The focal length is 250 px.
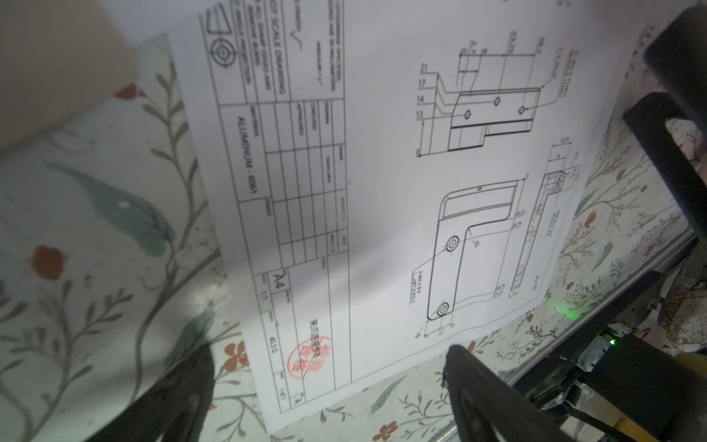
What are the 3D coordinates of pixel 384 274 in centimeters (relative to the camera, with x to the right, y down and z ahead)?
(2.5, 2.5, 11.7)

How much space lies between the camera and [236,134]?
0.239ft

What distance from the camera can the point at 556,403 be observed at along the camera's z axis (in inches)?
9.92

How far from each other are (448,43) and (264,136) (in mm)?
72

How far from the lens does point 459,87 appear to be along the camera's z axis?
96 millimetres

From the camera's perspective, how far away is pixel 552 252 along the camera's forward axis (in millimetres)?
171

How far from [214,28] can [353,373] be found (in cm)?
15.0

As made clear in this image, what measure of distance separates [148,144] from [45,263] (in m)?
0.041

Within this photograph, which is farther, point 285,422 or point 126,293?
point 285,422

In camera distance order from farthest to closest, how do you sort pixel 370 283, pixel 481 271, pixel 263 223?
pixel 481 271 > pixel 370 283 > pixel 263 223

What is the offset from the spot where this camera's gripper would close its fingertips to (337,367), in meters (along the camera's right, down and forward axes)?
(0.003, 0.021, 0.034)

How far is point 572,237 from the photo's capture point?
0.174 m

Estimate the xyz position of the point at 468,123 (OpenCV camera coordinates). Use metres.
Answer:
(0.058, -0.038, 0.104)

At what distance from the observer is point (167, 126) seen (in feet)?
0.217

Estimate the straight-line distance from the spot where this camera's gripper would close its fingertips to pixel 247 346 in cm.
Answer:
3.5

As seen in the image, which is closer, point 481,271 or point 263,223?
point 263,223

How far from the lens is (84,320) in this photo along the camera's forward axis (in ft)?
0.247

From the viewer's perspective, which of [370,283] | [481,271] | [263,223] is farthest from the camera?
[481,271]

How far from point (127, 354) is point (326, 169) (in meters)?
0.090

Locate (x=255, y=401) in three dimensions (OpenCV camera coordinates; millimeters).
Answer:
(-36, 80, 115)

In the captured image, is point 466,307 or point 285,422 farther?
point 466,307

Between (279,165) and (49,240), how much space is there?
0.208 feet

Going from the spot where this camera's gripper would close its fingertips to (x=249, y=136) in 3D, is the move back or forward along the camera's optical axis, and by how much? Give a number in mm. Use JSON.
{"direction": "back", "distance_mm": 20}

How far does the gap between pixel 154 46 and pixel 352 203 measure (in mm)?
71

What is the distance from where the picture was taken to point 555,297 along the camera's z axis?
0.651 ft

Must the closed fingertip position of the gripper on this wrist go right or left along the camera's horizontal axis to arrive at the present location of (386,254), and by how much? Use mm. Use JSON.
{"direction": "right", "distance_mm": 25}

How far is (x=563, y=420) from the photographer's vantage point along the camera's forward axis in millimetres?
277
